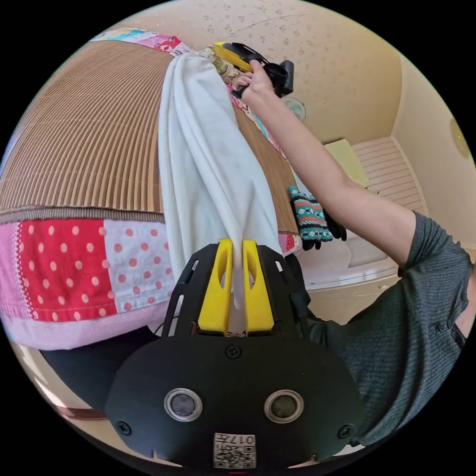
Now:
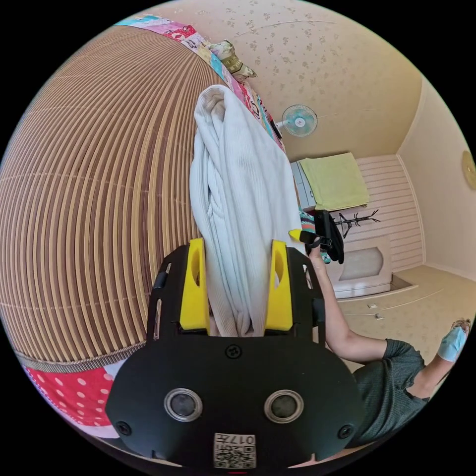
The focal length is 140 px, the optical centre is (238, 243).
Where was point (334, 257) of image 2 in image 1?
[338, 235]
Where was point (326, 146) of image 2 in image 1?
[319, 134]
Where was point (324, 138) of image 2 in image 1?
[316, 127]
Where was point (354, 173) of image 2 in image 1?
[351, 158]
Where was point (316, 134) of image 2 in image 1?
[307, 124]
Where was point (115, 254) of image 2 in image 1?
[130, 158]
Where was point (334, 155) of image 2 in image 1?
[329, 143]
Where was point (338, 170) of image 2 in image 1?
[335, 157]
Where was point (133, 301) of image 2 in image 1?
[135, 187]
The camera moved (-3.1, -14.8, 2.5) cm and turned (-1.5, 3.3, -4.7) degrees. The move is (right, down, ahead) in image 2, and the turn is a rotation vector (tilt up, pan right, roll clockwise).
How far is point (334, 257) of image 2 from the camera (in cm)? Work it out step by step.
In image 1: (338, 235)
Lens distortion: too large to triangulate
Depth by eye ~ 101.3 cm
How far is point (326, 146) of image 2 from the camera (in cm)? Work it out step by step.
In image 1: (319, 134)
Lens distortion: too large to triangulate
Depth by eye ~ 164.8 cm
